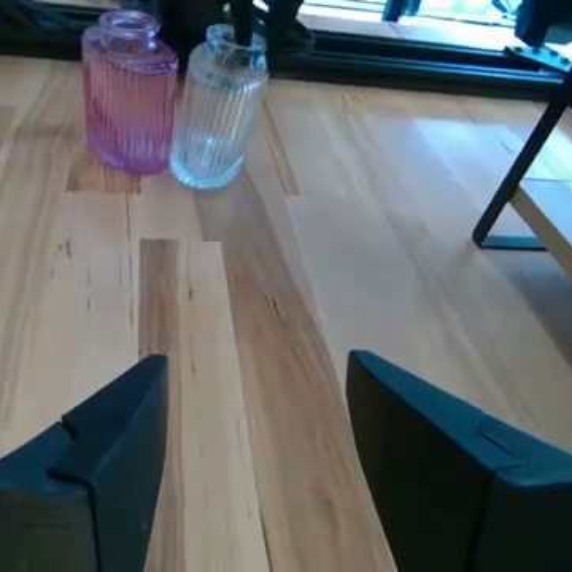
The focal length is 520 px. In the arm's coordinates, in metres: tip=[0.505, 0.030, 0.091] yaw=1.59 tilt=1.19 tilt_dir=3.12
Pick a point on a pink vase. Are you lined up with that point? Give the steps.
Pink vase: at (129, 62)
Where the gripper would land, going straight down: (210, 551)
Gap right in the image ≈ -0.055 m
Gap up in the image ≈ 0.225 m
Image right, in the arm's axes = (cos(yaw), sin(yaw)) = (cos(1.59), sin(1.59)) = (-0.019, 1.000)
Image up, in the arm's axes = (-sin(yaw), cos(yaw)) = (-1.000, -0.019)
Move = gap right × image right + gap up × image up = -0.055 × (-0.019, 1.000) + 0.225 × (-1.000, -0.019) = (-0.224, -0.059) m
Target = tip + move = (0.505, 0.030) + (-0.224, -0.059) = (0.281, -0.029) m
Length of the move = √((-0.224)² + (-0.059)²) = 0.232 m
Lined up (within 0.02 m)? 0.232 ≥ 0.02, so no
